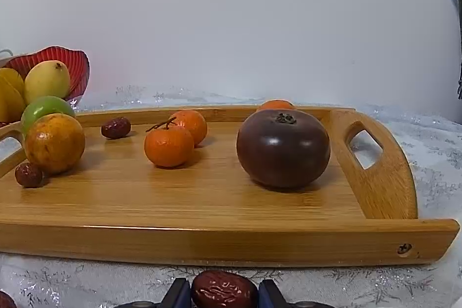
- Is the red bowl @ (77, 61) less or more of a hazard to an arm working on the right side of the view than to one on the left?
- less
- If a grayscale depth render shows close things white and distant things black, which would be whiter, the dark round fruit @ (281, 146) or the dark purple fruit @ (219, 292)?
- the dark purple fruit
